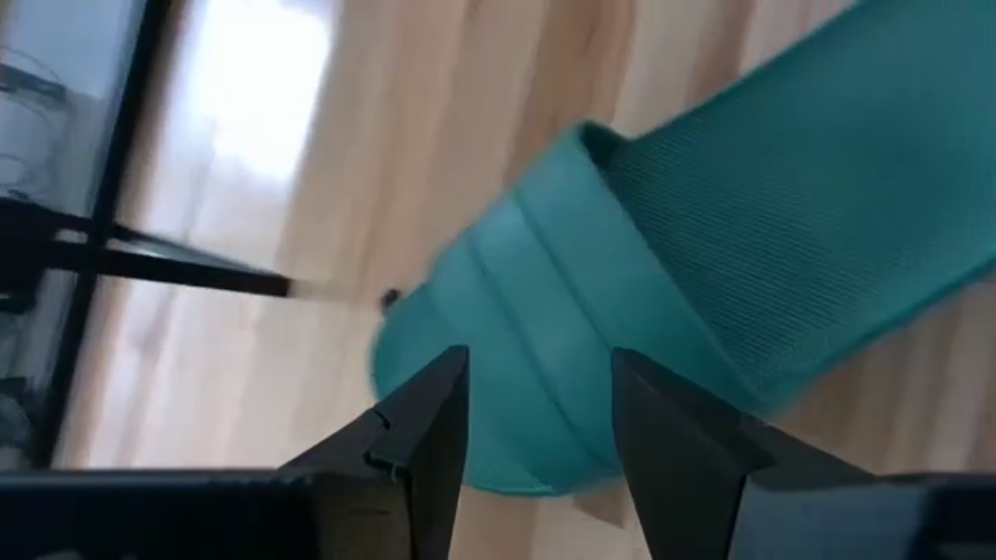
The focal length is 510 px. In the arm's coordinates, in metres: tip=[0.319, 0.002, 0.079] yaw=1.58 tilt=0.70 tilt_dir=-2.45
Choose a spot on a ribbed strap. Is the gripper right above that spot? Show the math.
Ribbed strap: pixel (543, 336)
Spot straight below the gripper: (587, 371)
Gap right in the image ≈ -0.013 m
Gap up in the image ≈ 0.009 m
Image right, in the arm's axes = (cos(yaw), sin(yaw)) = (cos(1.58), sin(1.58)) = (-0.009, 1.000)
Image up, in the arm's axes = (-sin(yaw), cos(yaw)) = (-1.000, -0.009)
Move = gap right · image right + gap up · image up = -0.013 · (-0.009, 1.000) + 0.009 · (-1.000, -0.009) = (-0.009, -0.013) m
Target = tip + move = (0.319, 0.002) + (-0.009, -0.013) = (0.310, -0.011) m
Length of the move = √((-0.009)² + (-0.013)²) = 0.016 m
Lined up (within 0.02 m)? 0.016 < 0.02, so yes
